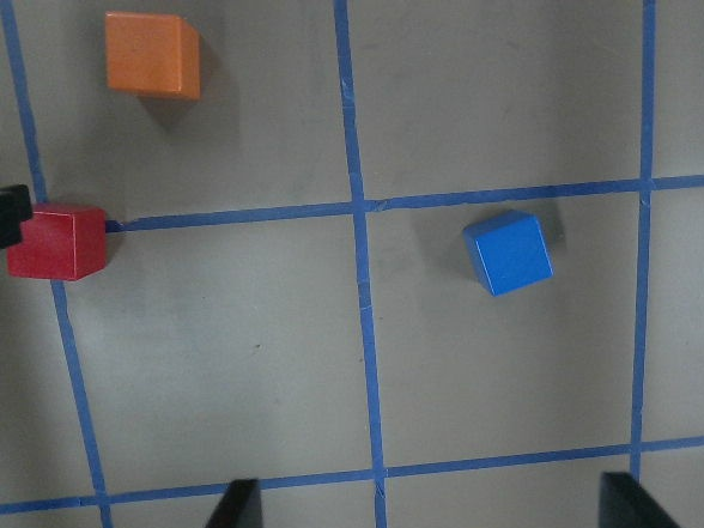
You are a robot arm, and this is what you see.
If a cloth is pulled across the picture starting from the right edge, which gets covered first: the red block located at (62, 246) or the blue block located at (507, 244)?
the blue block
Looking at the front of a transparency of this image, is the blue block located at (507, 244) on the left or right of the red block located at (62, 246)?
right
